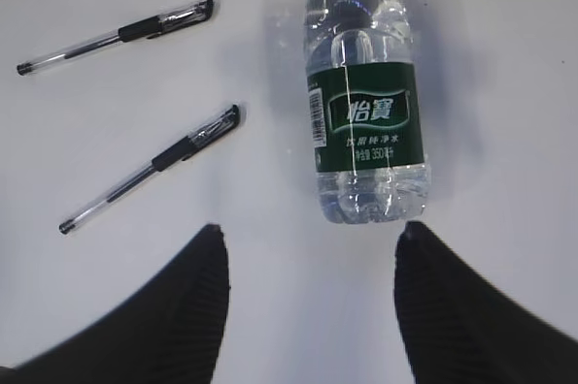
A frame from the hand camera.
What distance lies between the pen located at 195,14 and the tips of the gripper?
23.1 centimetres
